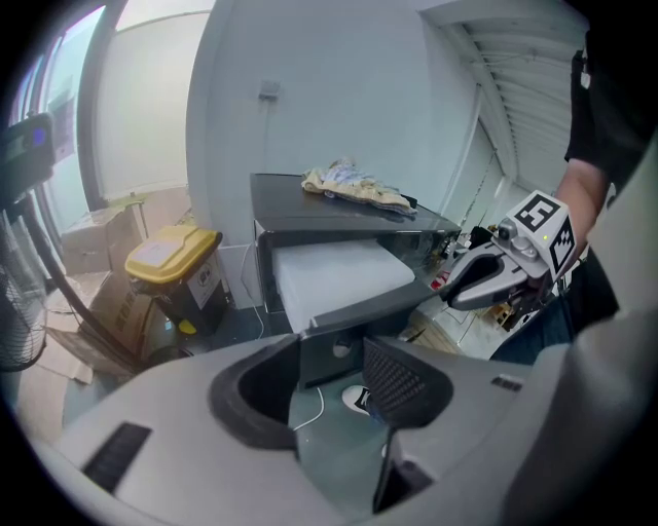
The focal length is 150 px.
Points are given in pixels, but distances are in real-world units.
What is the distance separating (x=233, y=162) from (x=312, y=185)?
1.963ft

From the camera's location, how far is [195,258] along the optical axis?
0.538m

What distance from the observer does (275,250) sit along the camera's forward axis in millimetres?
181

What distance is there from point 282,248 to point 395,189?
0.474 meters

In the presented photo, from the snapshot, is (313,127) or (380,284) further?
(313,127)

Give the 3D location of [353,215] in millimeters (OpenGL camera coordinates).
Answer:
(39, 79, -255)

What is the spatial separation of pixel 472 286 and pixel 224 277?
1.072 meters

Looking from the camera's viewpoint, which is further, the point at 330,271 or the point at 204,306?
the point at 204,306

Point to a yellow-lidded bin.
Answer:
(170, 252)

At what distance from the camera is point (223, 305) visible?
86.7cm

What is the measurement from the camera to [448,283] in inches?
7.15

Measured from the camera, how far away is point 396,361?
64 mm

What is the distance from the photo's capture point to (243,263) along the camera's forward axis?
0.756 metres

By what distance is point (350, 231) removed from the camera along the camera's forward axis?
204 millimetres

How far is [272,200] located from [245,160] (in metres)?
0.625

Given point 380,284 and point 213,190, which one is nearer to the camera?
point 380,284

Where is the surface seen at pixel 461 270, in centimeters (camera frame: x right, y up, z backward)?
(18.5, -1.3, -18.0)

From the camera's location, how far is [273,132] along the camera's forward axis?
1.958ft
